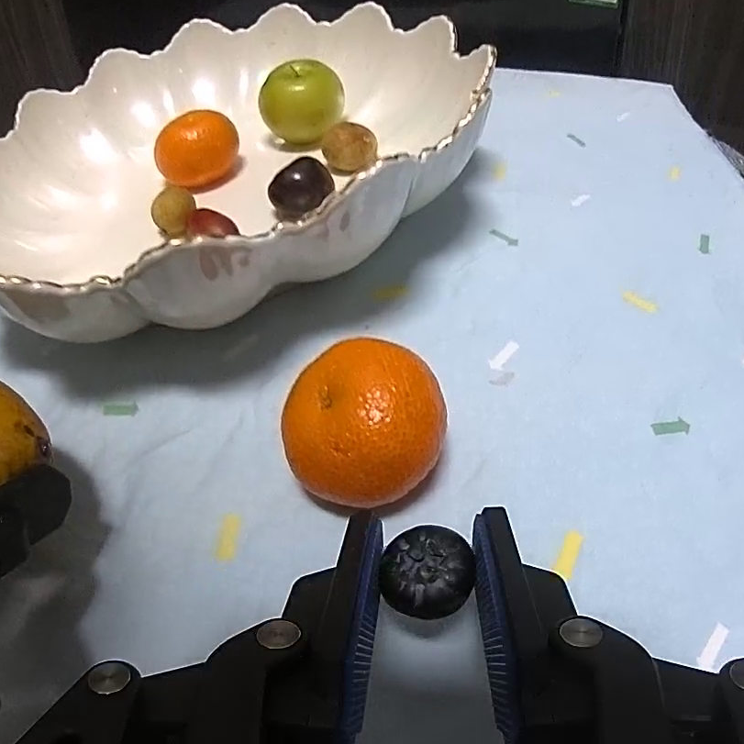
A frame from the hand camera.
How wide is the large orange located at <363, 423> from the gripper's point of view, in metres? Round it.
Just about 0.04 m.
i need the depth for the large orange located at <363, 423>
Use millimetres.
It's about 139 mm away.
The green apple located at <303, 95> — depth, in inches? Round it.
The camera is 10 in from the green apple located at <303, 95>.
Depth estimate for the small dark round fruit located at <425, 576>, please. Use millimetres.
Somewhere near 116 mm.
